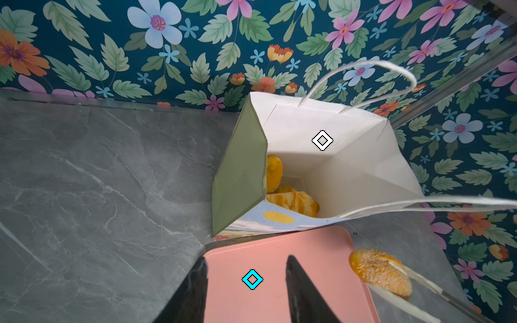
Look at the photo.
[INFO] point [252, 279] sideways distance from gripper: right by 1cm
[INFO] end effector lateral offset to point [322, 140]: right by 13cm
